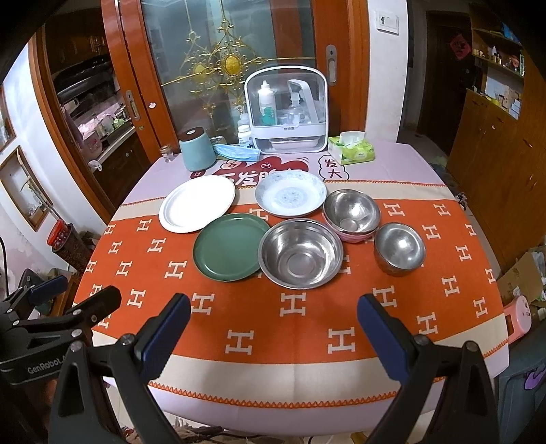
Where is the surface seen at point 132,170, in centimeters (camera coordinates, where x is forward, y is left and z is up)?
(144.3, 122.4, 55.6)

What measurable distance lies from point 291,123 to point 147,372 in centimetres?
68.7

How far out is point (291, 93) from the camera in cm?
55.0

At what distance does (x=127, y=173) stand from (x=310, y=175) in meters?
1.612

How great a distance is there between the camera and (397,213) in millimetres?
463

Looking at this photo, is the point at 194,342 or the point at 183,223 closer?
the point at 194,342

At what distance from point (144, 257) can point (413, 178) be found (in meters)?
0.820

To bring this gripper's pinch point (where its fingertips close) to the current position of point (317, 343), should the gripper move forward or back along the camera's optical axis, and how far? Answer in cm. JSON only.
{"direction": "forward", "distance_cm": 17.6}

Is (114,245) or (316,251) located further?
(114,245)

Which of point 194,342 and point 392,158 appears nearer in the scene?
point 194,342

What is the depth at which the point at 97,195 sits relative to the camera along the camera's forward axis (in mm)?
1011

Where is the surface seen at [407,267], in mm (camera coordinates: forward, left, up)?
(325, -247, -59)

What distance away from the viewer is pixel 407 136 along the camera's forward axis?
2323 mm

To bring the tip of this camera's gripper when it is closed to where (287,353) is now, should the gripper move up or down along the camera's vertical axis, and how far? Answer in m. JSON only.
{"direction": "down", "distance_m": 0.156}

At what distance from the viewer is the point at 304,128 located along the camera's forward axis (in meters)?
0.590

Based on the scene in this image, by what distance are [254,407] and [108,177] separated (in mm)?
1660

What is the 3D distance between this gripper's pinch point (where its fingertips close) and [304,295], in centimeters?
25.2

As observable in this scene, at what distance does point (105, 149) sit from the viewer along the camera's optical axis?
3.744ft

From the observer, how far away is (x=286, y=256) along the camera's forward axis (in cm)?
41.5

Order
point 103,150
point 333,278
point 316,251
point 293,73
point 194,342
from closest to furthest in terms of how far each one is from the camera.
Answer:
point 194,342 → point 333,278 → point 316,251 → point 293,73 → point 103,150

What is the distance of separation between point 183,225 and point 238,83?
1.828 ft

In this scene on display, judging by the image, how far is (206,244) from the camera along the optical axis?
454mm

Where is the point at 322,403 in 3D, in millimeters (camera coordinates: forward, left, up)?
(238, -76, -260)

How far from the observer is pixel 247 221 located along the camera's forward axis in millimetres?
479

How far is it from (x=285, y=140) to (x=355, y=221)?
0.383 m

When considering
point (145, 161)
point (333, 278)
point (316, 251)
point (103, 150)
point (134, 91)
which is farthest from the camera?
point (145, 161)

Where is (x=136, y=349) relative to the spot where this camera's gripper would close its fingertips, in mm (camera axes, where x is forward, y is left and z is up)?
(-64, 60, -12)
